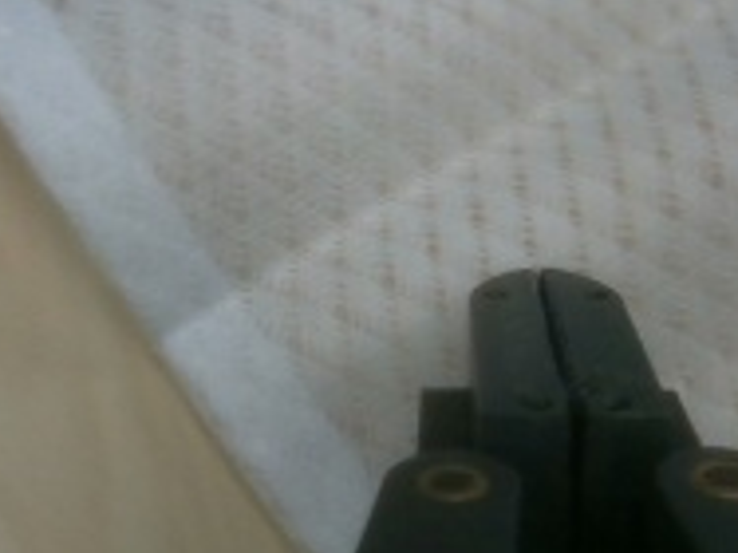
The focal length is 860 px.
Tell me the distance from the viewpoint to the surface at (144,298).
The depth is 4.8in.
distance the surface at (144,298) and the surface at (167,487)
roughly 1.0in
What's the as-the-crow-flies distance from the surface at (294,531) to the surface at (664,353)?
Estimated: 1.9in.
